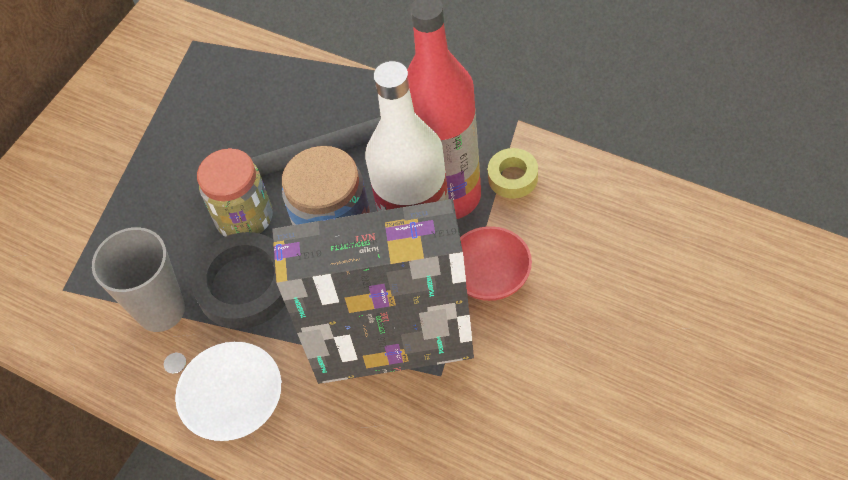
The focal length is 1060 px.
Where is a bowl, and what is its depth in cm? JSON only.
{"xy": [494, 262], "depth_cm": 117.0}
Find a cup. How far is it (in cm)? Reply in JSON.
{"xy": [133, 268], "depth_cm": 114.8}
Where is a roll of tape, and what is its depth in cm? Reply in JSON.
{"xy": [216, 262], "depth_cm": 118.8}
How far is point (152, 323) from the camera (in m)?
1.14
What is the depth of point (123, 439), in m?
1.96
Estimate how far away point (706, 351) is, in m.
1.10
